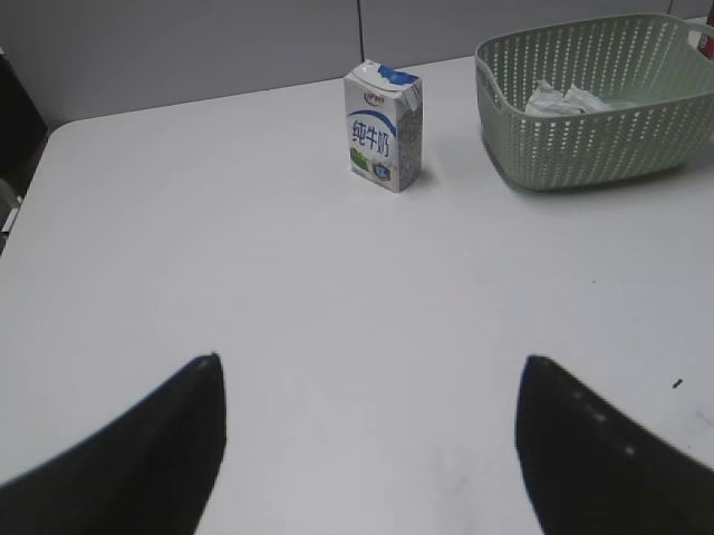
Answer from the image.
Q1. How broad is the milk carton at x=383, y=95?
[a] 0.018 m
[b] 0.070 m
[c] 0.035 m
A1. b

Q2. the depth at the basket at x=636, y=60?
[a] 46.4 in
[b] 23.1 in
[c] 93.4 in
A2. b

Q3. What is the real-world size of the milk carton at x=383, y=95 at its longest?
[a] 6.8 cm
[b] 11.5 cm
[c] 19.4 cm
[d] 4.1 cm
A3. b

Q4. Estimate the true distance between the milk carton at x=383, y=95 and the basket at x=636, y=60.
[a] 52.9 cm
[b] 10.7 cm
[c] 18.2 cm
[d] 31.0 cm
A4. d

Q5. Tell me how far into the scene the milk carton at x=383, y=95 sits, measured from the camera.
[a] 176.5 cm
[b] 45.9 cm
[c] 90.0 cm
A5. b

